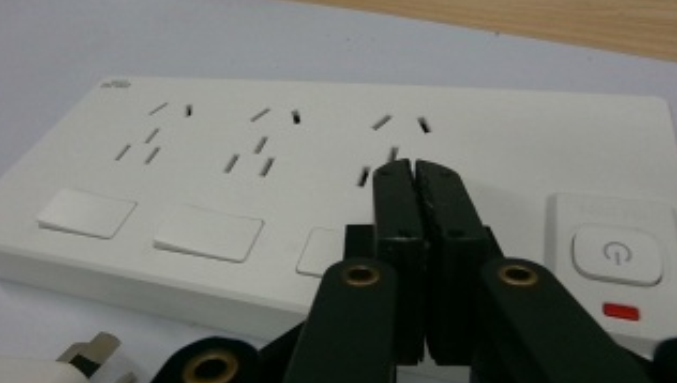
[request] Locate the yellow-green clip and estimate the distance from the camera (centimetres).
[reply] can't see any yellow-green clip
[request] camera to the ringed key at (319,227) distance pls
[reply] ringed key not visible
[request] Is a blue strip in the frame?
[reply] no
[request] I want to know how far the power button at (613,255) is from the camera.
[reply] about 9.9 centimeters
